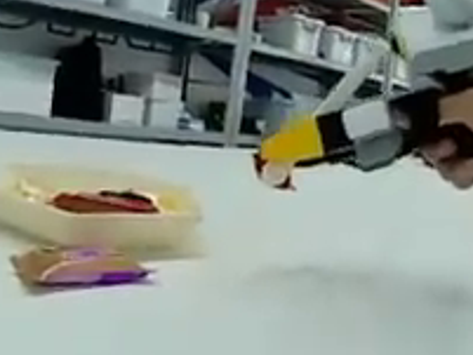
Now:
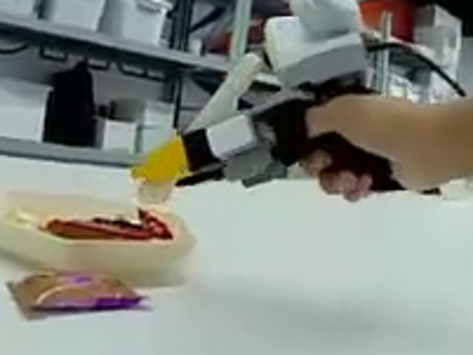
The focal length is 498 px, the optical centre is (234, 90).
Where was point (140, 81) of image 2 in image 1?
[147, 54]
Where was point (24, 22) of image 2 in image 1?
out of view
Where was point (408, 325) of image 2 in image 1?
[416, 301]
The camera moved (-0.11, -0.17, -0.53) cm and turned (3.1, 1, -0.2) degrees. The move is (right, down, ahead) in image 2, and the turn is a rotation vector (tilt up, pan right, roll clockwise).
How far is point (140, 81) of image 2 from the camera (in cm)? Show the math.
Match in image 1: (147, 54)
Lens distortion: small
Without the rotation = (147, 54) rotated by (-3.1, -1, 0.2) degrees = (138, 81)
Parallax in x = 138 - 140 = -2 px, too small to triangulate
Estimated depth ≈ 309.4 cm
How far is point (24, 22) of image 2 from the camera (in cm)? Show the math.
Match in image 1: out of view, so can't triangulate
Estimated depth ≈ 206.6 cm
